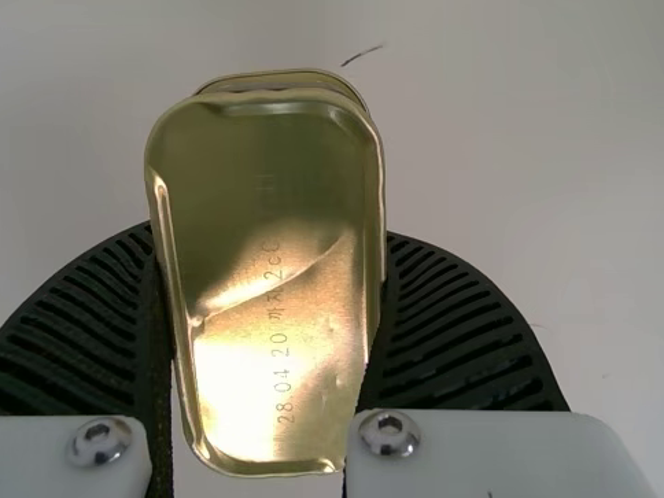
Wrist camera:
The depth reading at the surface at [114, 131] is 250 millimetres.
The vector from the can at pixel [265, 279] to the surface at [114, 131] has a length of 175 millimetres.
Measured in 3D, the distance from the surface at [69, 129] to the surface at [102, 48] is 41 millimetres.
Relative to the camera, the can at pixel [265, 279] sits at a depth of 113 millimetres.
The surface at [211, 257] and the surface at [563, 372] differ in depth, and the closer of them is the surface at [211, 257].
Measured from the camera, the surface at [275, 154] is 105 millimetres away.
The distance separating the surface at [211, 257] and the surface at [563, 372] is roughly 225 millimetres.
